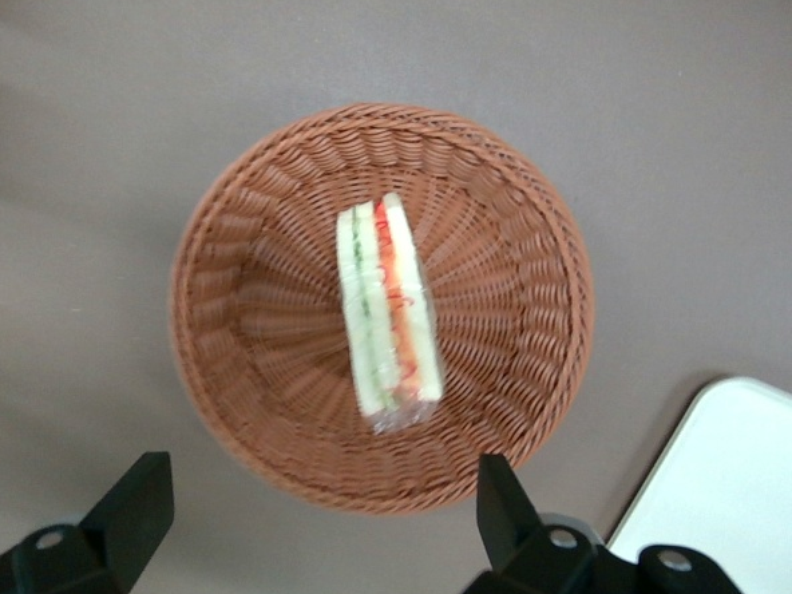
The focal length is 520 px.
What is the fingertip distance to the tray @ (724, 501)? (Unit: centimeters)
43.0
What's the camera depth reading for the basket @ (232, 369)? (Unit: centimeters)
39.5
Looking at this wrist-camera photo, should the end effector go up or down to be pointed right at the sandwich @ (389, 317)?
up
what's the side-to-side gap from the fingers to the sandwich @ (389, 317)
(Unit: centimeters)
right by 2.6
